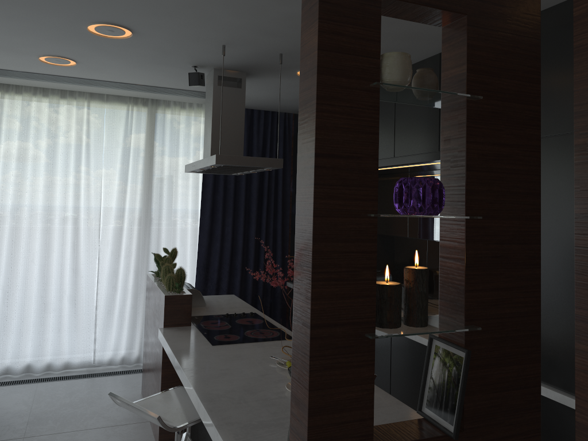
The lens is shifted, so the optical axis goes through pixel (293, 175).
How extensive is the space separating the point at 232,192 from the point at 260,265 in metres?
0.82

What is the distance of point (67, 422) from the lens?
354 centimetres

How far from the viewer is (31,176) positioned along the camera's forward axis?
4.56m

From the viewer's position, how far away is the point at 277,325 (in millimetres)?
3369

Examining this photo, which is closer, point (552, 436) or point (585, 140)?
point (585, 140)

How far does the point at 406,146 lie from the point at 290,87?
4.09 ft

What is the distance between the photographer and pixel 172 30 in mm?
2942

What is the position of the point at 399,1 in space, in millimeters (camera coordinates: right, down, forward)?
(276, -453, 1321)

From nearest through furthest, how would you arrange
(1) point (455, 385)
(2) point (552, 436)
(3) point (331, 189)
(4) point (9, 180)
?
(3) point (331, 189) → (1) point (455, 385) → (2) point (552, 436) → (4) point (9, 180)

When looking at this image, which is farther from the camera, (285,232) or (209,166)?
(285,232)

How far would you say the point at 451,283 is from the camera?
55.4 inches

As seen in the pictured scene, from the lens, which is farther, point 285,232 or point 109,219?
point 285,232

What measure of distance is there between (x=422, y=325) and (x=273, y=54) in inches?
94.8

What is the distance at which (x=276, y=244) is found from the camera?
539 cm

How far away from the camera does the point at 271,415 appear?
193cm

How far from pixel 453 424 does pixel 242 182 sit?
406 centimetres

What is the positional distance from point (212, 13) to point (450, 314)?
1.96 meters

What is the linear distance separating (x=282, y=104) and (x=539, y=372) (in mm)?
3847

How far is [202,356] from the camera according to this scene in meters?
2.65

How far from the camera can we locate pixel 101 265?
187 inches

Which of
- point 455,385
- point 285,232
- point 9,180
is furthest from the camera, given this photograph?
point 285,232

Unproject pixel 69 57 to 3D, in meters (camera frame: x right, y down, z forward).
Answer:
(-1.57, -0.83, 3.56)

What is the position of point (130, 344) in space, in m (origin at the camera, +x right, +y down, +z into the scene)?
(-1.55, 1.60, 4.80)
